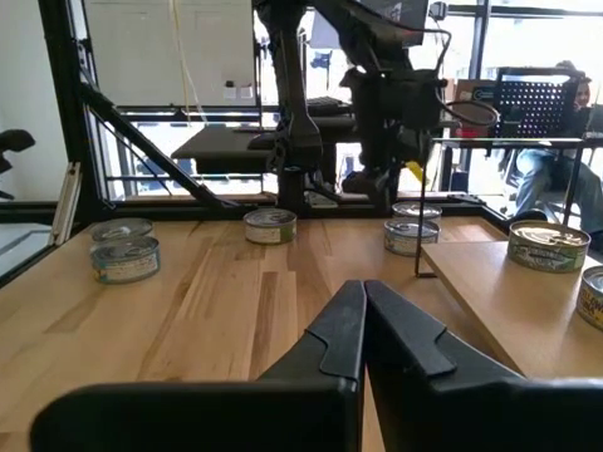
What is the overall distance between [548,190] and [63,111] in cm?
310.8

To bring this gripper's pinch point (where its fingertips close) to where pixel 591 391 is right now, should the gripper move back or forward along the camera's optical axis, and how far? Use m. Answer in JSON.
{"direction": "back", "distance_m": 0.074}

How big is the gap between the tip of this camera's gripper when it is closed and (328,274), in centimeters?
44.6

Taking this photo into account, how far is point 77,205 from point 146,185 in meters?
0.134

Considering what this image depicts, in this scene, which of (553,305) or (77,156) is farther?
(77,156)

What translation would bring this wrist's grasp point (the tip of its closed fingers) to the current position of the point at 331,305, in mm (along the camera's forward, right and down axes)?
(-22, -12, -2)

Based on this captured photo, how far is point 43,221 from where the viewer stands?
782 millimetres

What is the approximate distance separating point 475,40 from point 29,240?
357.5 cm

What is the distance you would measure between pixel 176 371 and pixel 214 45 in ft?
11.509

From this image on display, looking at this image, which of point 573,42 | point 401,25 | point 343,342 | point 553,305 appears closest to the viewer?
point 343,342

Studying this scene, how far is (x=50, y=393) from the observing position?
34.5cm

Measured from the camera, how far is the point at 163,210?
30.44 inches

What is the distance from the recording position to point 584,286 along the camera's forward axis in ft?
1.143

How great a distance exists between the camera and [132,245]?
55.7cm

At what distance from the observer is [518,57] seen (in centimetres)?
332.2

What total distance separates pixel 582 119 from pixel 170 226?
2.579 m

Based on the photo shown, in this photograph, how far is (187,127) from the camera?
361.9cm

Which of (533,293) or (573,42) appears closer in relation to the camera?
(533,293)

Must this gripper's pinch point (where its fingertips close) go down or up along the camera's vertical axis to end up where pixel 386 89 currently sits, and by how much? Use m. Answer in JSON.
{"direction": "up", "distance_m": 0.195}

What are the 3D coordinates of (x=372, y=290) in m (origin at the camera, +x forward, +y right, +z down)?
(0.096, 0.017, 0.015)

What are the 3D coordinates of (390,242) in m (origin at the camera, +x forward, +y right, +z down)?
(0.610, 0.135, 0.026)

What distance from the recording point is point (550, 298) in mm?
389

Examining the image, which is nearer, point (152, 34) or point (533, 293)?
point (533, 293)

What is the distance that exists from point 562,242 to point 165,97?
3651mm

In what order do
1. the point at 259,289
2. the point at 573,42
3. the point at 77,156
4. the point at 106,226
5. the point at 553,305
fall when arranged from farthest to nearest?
1. the point at 573,42
2. the point at 77,156
3. the point at 106,226
4. the point at 259,289
5. the point at 553,305

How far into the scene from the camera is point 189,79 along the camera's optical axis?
3.519 m

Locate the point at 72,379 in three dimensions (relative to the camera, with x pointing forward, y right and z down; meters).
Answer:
(0.361, -0.196, 0.132)
